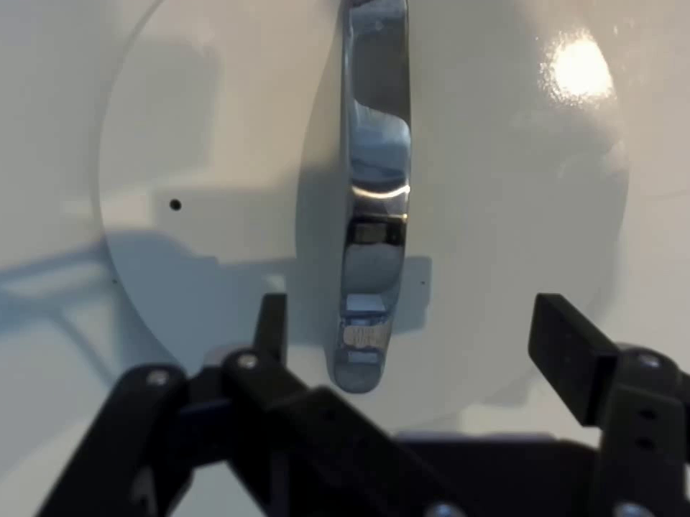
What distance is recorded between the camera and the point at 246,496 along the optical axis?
250 millimetres

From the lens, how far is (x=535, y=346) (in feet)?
0.544

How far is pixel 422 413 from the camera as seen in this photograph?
23.3 cm

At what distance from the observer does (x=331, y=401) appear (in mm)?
97

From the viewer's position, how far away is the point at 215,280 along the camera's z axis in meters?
0.209

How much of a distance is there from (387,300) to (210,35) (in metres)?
0.113

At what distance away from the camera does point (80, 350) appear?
227 mm

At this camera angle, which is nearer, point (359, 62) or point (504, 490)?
point (504, 490)

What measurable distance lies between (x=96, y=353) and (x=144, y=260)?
0.186 ft

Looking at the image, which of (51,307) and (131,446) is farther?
(51,307)

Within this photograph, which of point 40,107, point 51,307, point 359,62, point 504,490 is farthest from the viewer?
point 51,307

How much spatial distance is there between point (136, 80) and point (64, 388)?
0.141 metres

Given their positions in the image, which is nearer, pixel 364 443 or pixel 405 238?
pixel 364 443

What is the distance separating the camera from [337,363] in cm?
20.2

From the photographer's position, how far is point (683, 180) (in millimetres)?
231

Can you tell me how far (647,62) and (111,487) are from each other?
0.764 feet

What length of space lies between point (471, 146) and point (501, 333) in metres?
0.079

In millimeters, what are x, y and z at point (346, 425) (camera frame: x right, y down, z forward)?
(0, 29, 90)

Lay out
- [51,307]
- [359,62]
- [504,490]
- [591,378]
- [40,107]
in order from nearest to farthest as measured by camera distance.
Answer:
[504,490]
[591,378]
[359,62]
[40,107]
[51,307]

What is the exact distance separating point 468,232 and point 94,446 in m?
0.161

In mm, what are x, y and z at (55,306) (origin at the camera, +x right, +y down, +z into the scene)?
(-125, 21, 220)

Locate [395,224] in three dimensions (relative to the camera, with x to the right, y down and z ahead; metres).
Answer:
(0.016, -0.011, 0.175)

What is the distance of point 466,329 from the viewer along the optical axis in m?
0.224
